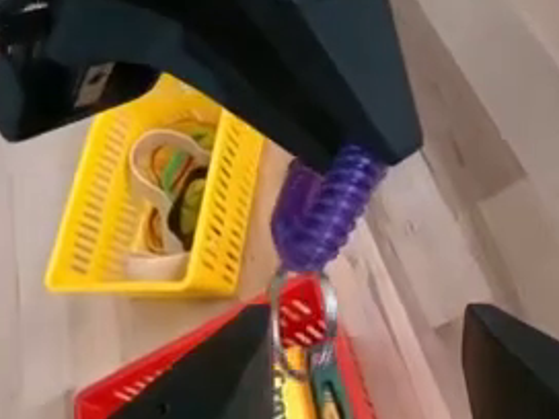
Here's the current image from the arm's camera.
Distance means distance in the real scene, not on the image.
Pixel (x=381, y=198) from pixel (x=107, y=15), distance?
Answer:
Estimated: 24.8 cm.
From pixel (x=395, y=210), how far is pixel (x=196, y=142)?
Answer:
Looks like 15.5 cm.
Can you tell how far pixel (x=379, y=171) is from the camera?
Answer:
It's 13.8 cm away.
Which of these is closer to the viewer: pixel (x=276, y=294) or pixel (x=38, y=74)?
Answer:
That's pixel (x=38, y=74).
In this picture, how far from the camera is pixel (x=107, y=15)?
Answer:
15.3 cm or so.
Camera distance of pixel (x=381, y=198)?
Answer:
Close to 37.8 cm.
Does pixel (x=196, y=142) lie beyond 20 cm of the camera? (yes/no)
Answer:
yes
